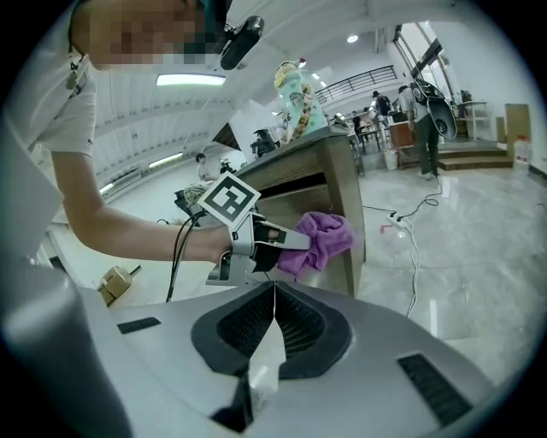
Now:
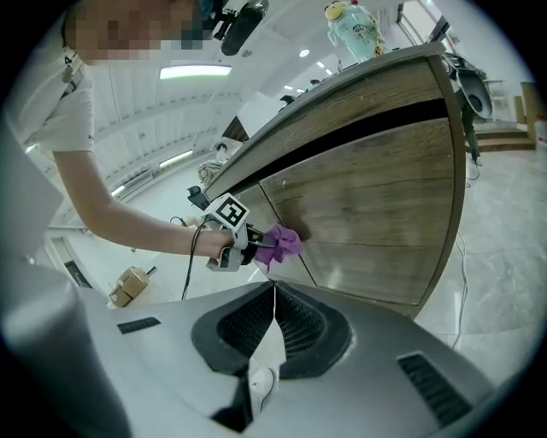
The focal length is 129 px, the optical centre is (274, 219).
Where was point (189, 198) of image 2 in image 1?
[175, 201]
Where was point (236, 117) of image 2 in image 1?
[227, 124]
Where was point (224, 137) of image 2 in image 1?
[214, 141]
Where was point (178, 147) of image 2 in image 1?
[168, 149]
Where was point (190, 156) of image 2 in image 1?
[179, 158]
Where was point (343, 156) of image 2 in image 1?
[267, 205]
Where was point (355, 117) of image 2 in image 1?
[269, 185]
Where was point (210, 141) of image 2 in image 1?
[201, 145]
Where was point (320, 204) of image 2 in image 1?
hidden
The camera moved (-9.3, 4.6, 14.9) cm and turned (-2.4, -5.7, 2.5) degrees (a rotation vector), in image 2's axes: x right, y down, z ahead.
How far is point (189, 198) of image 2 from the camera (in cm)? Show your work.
In image 1: (175, 201)
Lens distortion: too large to triangulate
Depth ~ 209.6 cm
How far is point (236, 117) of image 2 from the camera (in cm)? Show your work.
In image 1: (227, 124)
Lens distortion: too large to triangulate
Depth ~ 340.9 cm
